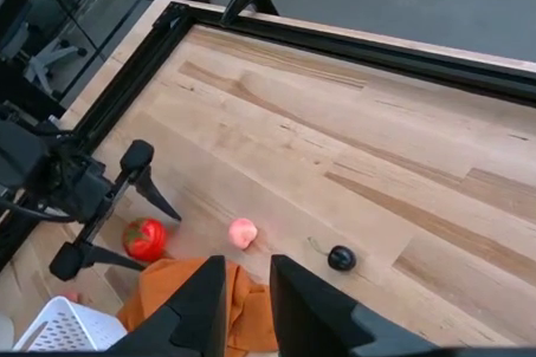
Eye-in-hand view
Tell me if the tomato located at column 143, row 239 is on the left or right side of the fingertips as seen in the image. Left.
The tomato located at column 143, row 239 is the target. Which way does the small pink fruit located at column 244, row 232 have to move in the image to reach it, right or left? Left.
